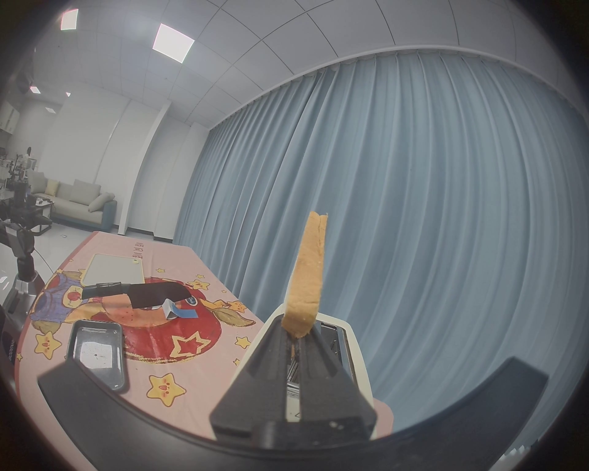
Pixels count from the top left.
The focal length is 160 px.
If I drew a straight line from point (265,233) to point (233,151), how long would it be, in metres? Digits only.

1.469

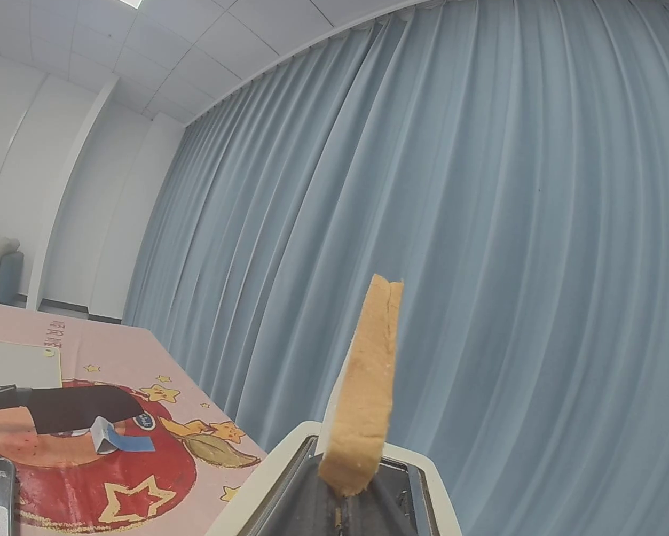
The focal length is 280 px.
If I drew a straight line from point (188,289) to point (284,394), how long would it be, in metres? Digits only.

1.235

